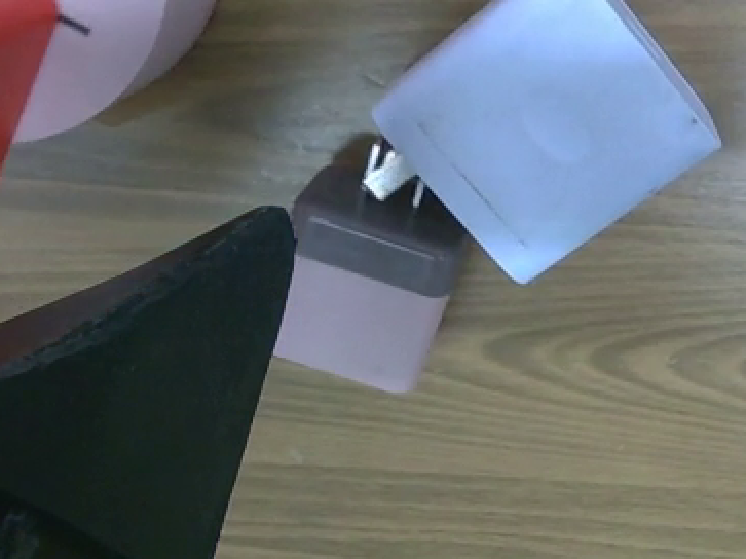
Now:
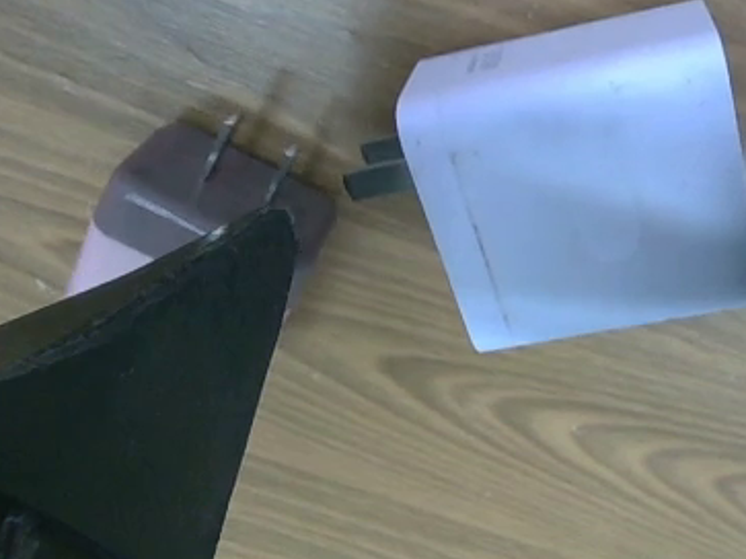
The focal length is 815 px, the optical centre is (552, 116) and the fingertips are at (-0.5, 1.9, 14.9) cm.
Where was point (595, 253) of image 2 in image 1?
[561, 158]
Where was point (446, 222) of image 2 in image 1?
[441, 181]
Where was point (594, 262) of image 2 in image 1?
[563, 165]
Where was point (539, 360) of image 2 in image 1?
[612, 303]
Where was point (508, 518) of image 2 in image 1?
[646, 467]
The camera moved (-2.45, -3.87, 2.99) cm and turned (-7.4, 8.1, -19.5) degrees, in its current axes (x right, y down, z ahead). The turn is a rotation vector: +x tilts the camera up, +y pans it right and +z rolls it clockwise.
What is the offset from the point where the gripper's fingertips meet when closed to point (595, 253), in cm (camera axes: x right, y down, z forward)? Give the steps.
Match in image 1: (561, 158)
Lens distortion: small
Corrected for the turn = (561, 158) rotated by (7.4, -8.1, 19.5) degrees = (450, 35)
Parallax in y = 35 - 253 = -218 px
Pixels from centre = 35 - 116 = -81 px
Depth = (focal length * move down - pixels from centre * move ahead) / parallax = (815 * (-3.87) - (-81) * 2.99) / (-218) = (-3154.05 - (-242.19)) / (-218) = -2911.86 / (-218) = 13.4 cm
Right of the camera = (x - centre x) * depth / focal length = (595 - 552) * 13.4 / 815 = 0.7 cm
Down from the camera = (y - centre y) * depth / focal length = (253 - 116) * 13.4 / 815 = 2.3 cm
Offset = (right, down, depth) - fingertips = (0.7, 2.3, 13.4) - (-0.5, 1.9, 14.9) = (1.2, 0.4, -1.5) cm
Between the fingers? maybe
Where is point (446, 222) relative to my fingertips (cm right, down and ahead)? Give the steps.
Match in image 1: (441, 181)
Lens distortion: small
Corrected for the turn = (441, 181) rotated by (7.4, -8.1, 19.5) degrees = (324, 16)
Parallax in y = 16 - 222 = -206 px
Pixels from centre = 16 - 116 = -100 px
Depth = (focal length * move down - pixels from centre * move ahead) / parallax = (815 * (-3.87) - (-100) * 2.99) / (-206) = (-3154.05 - (-299)) / (-206) = -2855.05 / (-206) = 13.9 cm
Right of the camera = (x - centre x) * depth / focal length = (446 - 552) * 13.9 / 815 = -1.8 cm
Down from the camera = (y - centre y) * depth / focal length = (222 - 116) * 13.9 / 815 = 1.8 cm
Offset = (right, down, depth) - fingertips = (-1.8, 1.8, 13.9) - (-0.5, 1.9, 14.9) = (-1.3, -0.1, -1.0) cm
Between the fingers? yes
